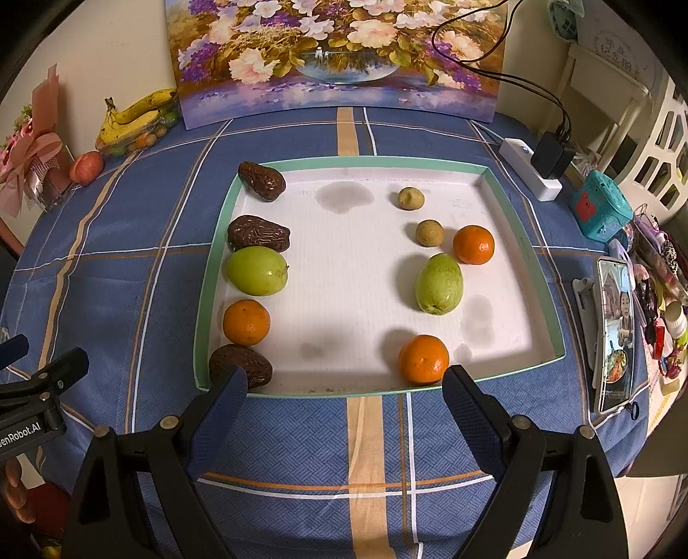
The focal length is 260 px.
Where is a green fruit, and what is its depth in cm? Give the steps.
Pixel: (256, 270)
Edges: (257, 246), (257, 296)
Apparent size = 296 - 246 = 50 px
Physical size ~ 3.8 cm
Distance = focal length * physical size / apparent size = 260 * 3.8 / 50 = 19.8 cm
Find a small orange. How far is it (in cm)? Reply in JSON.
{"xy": [247, 319], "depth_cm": 17.6}
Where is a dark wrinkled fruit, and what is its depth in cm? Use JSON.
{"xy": [266, 181], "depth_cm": 23.6}
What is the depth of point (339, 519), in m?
0.137
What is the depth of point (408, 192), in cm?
23.9
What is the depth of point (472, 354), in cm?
19.1
